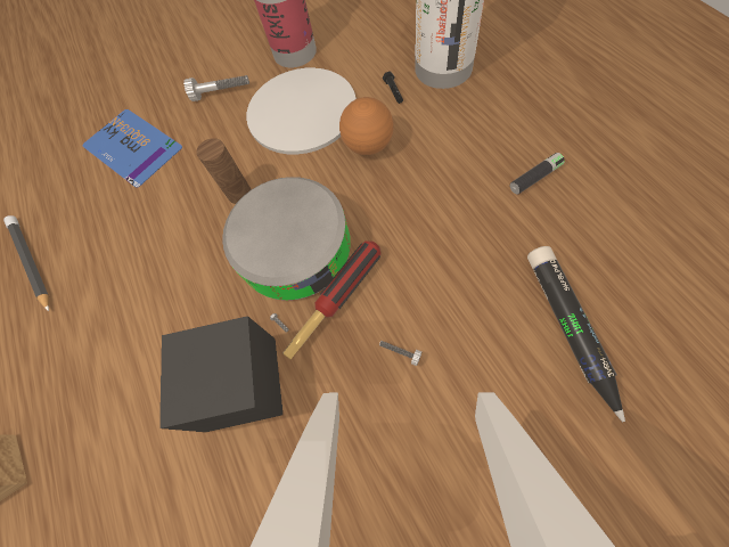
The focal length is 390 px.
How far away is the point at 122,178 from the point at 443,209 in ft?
0.906

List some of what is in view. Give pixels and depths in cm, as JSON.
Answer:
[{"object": "battery", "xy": [537, 173], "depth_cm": 28.9}, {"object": "marker", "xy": [576, 327], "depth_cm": 23.6}, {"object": "can", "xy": [287, 238], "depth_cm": 25.9}, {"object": "bolt", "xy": [403, 352], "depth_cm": 24.9}, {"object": "screwdriver", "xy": [337, 291], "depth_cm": 26.1}, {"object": "block", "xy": [219, 376], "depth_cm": 21.0}]

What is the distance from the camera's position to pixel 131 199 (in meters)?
0.331

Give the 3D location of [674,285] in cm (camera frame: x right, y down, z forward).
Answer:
(20.1, 0.8, 25.5)

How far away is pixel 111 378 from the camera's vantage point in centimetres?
26.9

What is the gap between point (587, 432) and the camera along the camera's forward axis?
226mm

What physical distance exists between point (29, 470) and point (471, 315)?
0.300m

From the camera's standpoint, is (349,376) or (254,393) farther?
(349,376)

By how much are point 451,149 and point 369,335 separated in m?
0.166

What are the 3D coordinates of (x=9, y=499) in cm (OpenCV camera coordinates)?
(-22.0, 14.0, 24.4)

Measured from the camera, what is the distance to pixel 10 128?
0.384 metres

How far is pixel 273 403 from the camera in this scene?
0.234 m

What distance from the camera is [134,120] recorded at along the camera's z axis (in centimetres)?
36.9

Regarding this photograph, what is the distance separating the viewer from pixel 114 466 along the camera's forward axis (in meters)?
0.245

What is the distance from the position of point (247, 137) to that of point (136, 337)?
188 mm

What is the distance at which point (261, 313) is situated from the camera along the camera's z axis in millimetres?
277

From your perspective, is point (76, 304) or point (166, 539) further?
point (76, 304)

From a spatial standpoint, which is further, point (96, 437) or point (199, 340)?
point (96, 437)
